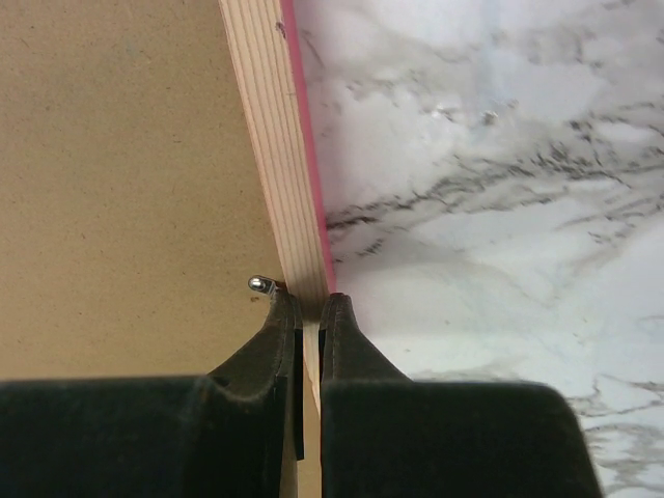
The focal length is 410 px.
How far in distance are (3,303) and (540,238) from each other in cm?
21.7

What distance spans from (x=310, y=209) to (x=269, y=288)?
4.5cm

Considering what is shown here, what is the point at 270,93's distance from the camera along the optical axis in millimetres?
109

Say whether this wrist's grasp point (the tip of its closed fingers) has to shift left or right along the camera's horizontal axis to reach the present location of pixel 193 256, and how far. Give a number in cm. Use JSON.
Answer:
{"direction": "left", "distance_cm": 4.7}

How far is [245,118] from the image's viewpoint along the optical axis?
124 millimetres

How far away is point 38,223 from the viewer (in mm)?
146

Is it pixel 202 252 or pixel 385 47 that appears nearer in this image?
pixel 385 47

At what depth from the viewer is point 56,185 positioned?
13.8 centimetres

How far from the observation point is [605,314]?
0.170m

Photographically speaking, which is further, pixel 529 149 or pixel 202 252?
pixel 202 252

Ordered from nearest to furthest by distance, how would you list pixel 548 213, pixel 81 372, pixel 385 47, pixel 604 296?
1. pixel 385 47
2. pixel 548 213
3. pixel 604 296
4. pixel 81 372

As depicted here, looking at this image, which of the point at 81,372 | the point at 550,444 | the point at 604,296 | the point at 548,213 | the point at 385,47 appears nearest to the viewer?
the point at 550,444

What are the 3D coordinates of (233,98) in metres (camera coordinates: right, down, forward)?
(-0.030, -0.046, 0.121)

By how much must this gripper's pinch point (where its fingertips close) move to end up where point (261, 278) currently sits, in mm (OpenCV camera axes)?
(-22, -9, 6)

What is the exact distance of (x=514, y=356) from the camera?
0.186 meters

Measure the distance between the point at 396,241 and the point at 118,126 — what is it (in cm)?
10.0

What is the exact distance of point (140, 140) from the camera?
12.9cm

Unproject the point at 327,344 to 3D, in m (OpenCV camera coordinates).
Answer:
(-0.002, 0.022, 0.095)

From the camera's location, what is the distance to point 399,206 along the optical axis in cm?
14.3

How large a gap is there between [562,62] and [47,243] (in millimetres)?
184

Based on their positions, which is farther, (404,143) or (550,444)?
(404,143)

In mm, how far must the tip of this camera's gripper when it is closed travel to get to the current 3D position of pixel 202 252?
47

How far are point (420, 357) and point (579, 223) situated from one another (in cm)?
8.8

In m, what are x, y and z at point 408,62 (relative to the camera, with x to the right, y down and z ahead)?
(0.021, -0.054, 0.116)

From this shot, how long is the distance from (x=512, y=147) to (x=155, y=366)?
174mm

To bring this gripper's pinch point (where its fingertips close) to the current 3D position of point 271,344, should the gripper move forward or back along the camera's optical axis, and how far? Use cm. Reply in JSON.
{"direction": "back", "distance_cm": 5.4}

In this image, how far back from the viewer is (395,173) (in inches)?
5.34
